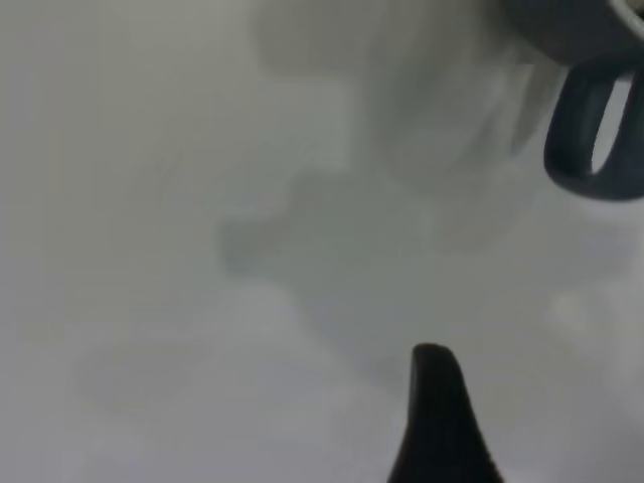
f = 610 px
Depth reading at point (342, 392)?
(A) 0.284 meters (B) 0.480 meters
Answer:
(A)
Depth reading at point (613, 257)?
(A) 0.471 meters (B) 0.254 meters
Answer:
(B)
Depth reading at point (528, 144)?
(A) 0.243 meters (B) 0.488 meters
Answer:
(A)
Depth reading at point (272, 102)?
(A) 0.247 meters (B) 0.458 meters
Answer:
(A)
